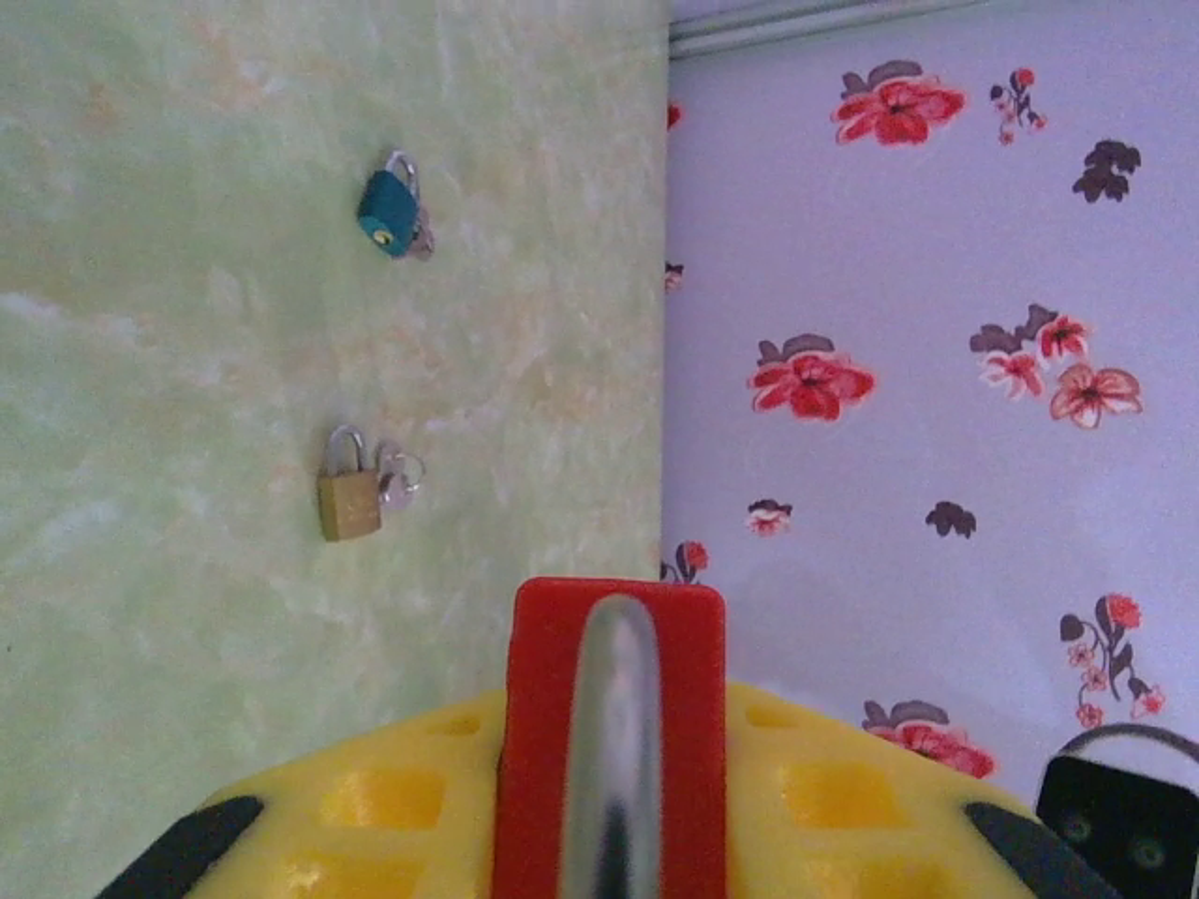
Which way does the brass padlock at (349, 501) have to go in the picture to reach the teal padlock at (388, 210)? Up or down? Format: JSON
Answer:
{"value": "up"}
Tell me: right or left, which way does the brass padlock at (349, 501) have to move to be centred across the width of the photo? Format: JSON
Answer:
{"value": "right"}
